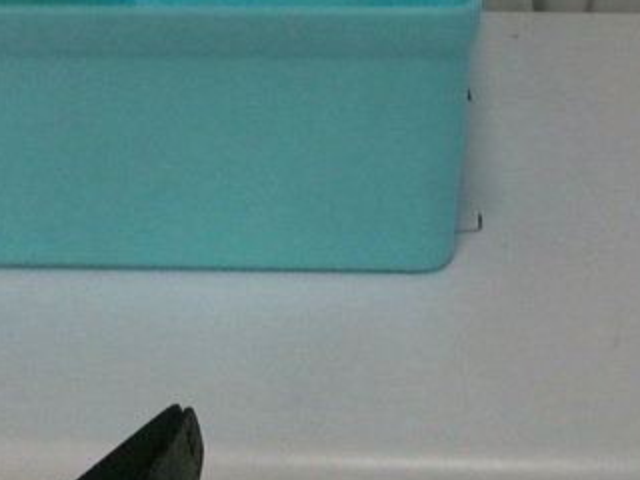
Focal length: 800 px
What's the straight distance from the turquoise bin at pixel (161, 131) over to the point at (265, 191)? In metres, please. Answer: 0.044 m
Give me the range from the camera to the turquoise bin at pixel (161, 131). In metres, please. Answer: 0.307 m
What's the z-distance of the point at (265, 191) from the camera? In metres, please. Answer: 0.319 m
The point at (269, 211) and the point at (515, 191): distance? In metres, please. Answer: 0.143 m
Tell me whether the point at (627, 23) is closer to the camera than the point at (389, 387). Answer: no
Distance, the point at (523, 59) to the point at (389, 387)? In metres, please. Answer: 0.365 m
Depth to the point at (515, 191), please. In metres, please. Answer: 0.402 m
